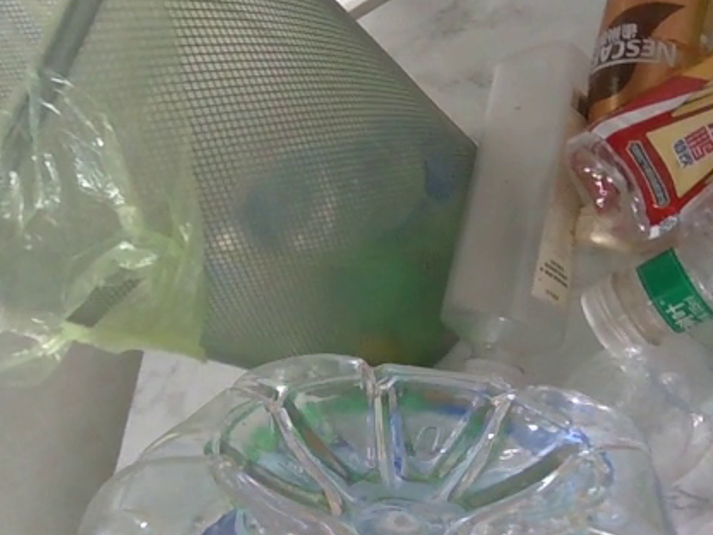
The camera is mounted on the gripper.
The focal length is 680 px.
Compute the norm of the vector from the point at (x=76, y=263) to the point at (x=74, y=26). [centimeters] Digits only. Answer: 8.4
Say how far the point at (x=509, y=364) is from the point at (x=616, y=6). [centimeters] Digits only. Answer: 19.9
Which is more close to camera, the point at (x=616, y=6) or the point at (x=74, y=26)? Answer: point at (x=74, y=26)
